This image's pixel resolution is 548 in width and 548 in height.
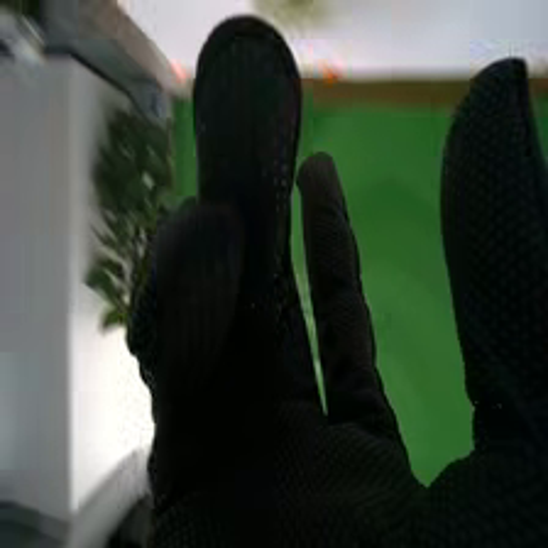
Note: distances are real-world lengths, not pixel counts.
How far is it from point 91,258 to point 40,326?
540 mm

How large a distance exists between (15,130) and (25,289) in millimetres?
793

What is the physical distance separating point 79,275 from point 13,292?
603 millimetres

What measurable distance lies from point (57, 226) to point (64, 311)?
43.0 cm

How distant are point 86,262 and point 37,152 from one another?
0.66 m

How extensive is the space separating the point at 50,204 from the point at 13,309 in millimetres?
651

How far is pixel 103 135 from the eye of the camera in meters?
2.55

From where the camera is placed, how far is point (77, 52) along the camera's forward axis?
2.27 metres

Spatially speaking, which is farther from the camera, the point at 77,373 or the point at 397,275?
the point at 77,373

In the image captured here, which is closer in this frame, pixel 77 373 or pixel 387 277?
pixel 387 277

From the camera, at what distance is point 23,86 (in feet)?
7.88

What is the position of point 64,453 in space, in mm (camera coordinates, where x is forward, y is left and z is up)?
(2462, 1905, -920)

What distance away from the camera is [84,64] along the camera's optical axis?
2389 millimetres

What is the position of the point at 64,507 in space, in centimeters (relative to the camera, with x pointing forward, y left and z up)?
(247.3, 191.3, -119.7)

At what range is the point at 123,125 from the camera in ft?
8.58

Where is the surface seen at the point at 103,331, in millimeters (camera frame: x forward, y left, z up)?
(2671, 1681, -326)

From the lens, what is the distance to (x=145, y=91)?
8.381 ft

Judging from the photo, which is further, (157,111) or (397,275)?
(157,111)

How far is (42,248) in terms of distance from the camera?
243.3 cm

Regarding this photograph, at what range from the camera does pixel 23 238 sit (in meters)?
2.45

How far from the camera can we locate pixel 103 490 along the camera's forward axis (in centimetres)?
266.3
